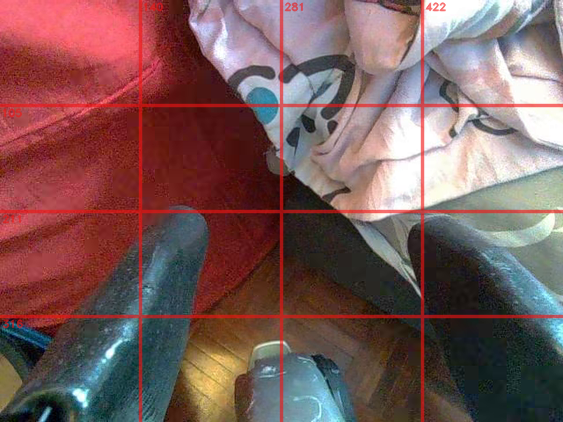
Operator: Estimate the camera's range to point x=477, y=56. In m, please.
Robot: 0.230 m
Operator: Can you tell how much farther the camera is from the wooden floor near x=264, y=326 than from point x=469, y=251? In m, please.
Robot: 0.523 m
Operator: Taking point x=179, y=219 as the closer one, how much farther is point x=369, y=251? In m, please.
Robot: 0.332 m
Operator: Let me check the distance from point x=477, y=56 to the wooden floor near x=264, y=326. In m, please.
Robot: 0.498 m
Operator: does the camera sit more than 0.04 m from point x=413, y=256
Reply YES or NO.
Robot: YES
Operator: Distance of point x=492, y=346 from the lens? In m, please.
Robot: 0.067 m
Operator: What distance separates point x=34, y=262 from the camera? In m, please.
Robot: 0.286 m
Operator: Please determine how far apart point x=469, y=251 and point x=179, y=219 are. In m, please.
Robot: 0.068 m
